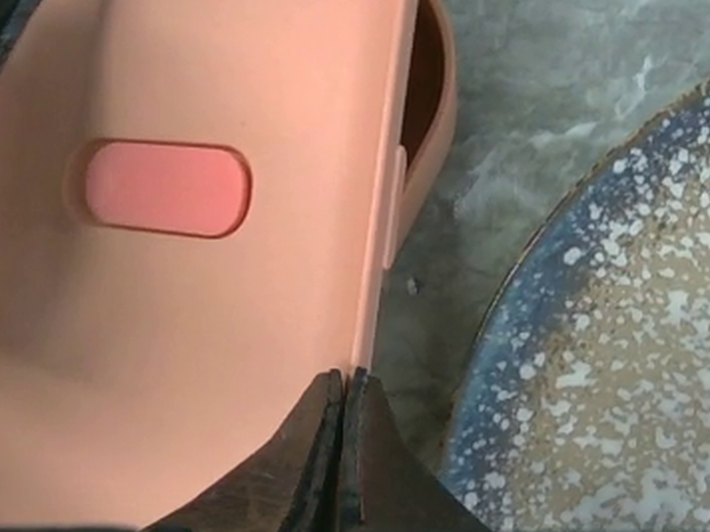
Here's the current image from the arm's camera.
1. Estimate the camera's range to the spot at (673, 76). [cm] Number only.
22.2
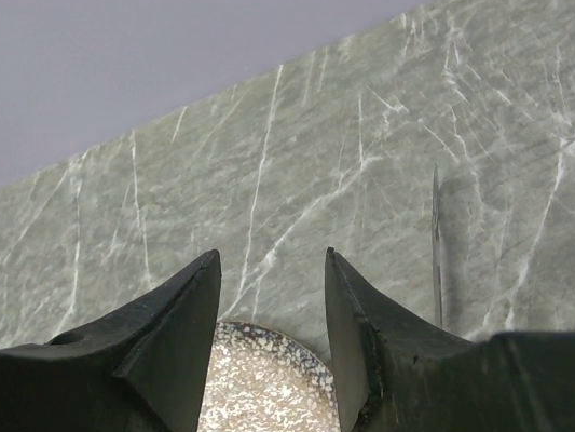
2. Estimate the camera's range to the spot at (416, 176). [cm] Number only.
40.1
